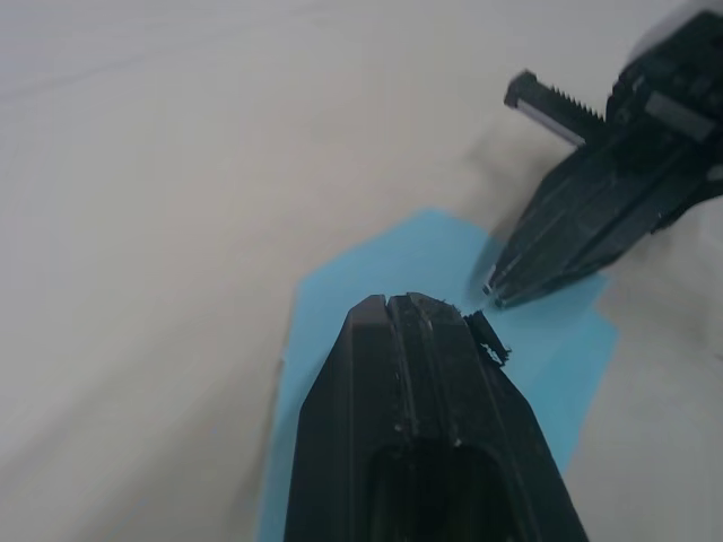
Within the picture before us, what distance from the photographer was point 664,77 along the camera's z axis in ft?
0.394

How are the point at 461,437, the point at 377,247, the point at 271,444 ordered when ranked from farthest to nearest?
the point at 377,247
the point at 271,444
the point at 461,437

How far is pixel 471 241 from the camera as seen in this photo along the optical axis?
14.4cm

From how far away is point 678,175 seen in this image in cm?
11.9

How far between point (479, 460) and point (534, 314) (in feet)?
0.264

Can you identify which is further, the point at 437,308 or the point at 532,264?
the point at 532,264

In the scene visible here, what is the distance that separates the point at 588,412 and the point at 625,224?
49 millimetres

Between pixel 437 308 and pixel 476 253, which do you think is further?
pixel 476 253

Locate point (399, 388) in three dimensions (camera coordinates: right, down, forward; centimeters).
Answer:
(0.5, 1.7, 6.2)

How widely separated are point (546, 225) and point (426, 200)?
48 mm

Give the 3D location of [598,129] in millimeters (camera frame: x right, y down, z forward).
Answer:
(72, -43, 134)

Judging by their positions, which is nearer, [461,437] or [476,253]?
[461,437]

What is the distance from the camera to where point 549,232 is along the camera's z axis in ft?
0.377

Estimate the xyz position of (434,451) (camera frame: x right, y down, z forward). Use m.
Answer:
(0.009, 0.023, 0.057)

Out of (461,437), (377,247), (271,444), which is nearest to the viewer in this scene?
(461,437)

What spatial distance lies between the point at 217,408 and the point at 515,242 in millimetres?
86

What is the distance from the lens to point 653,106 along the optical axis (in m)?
0.123

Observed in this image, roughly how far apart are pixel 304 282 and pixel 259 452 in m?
0.047

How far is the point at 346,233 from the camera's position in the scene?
0.456 ft

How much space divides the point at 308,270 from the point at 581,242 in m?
0.073

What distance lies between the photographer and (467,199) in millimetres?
159

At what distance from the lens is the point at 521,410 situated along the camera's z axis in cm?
6.2

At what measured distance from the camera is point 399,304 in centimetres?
7.8
